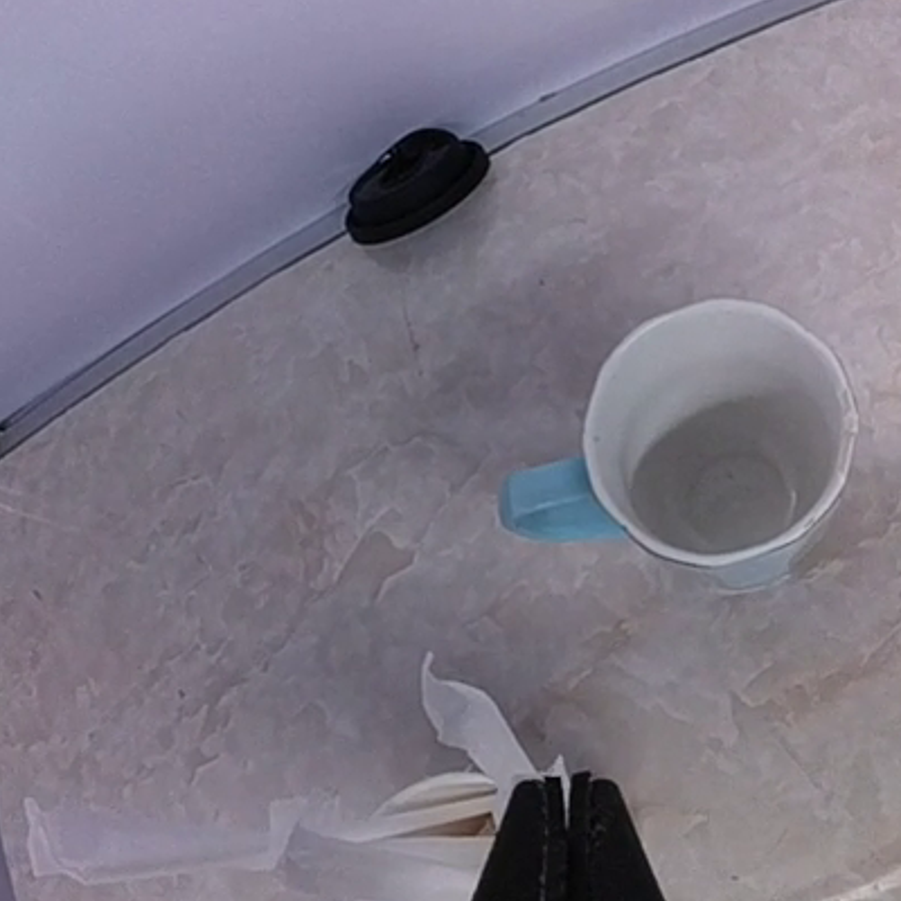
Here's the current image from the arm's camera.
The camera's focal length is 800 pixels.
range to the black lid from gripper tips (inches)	15
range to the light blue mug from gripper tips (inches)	9
